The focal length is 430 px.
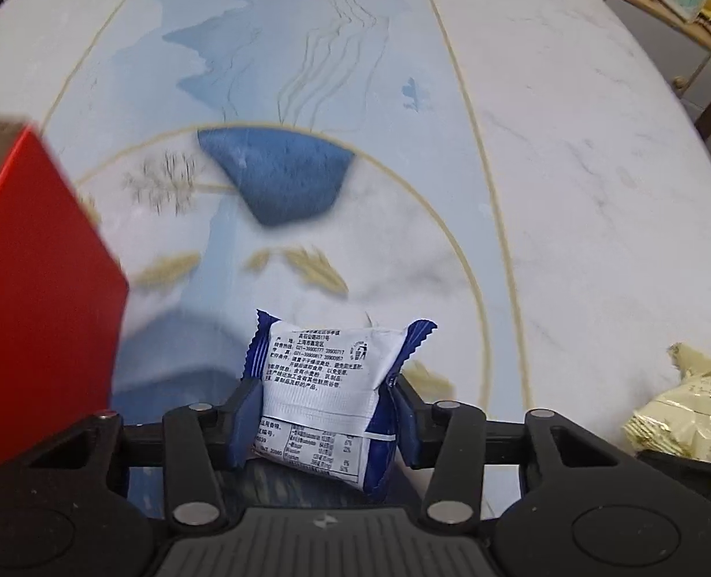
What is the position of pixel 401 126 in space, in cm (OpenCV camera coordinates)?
(3.0, -10.1, 25.6)

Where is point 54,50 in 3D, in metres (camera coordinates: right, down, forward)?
(-0.242, -0.196, 0.249)

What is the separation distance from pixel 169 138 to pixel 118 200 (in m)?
0.05

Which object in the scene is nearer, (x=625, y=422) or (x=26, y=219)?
(x=26, y=219)

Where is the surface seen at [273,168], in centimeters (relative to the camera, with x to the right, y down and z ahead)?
(-4.4, -6.5, 22.6)

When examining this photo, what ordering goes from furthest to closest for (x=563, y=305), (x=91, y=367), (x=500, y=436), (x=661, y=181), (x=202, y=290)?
1. (x=661, y=181)
2. (x=563, y=305)
3. (x=202, y=290)
4. (x=91, y=367)
5. (x=500, y=436)

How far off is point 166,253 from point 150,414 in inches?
3.08

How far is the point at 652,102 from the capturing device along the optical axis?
1.147 ft

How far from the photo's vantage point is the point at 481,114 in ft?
0.90

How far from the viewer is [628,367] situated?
0.21 metres

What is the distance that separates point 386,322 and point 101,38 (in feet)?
1.02

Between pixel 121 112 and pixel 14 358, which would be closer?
pixel 14 358

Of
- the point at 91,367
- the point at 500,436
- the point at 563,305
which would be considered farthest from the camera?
the point at 563,305

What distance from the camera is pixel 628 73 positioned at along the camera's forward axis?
1.198 ft

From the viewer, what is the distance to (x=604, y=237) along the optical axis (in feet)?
0.81

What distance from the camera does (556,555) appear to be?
0.05 m

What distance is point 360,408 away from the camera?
141 mm

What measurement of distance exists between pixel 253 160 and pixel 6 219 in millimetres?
156

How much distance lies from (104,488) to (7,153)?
0.351 feet

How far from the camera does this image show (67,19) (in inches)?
10.59

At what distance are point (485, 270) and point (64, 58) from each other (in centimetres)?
34.0

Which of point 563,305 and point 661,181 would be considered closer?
point 563,305

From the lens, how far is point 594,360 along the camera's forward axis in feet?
0.69
